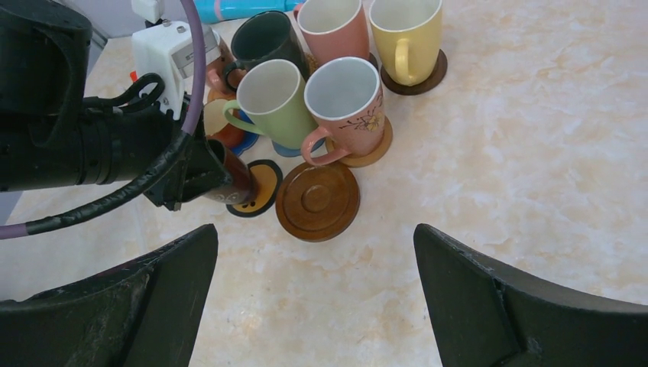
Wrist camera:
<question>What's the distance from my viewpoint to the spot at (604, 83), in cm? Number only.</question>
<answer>37.5</answer>
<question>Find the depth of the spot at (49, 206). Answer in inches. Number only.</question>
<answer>22.9</answer>
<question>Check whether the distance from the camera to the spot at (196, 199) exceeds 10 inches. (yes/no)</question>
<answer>yes</answer>
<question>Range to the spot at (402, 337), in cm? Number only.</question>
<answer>33.1</answer>
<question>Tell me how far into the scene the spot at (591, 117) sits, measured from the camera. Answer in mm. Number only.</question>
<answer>363</answer>
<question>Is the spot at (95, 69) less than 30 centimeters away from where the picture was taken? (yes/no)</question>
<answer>no</answer>
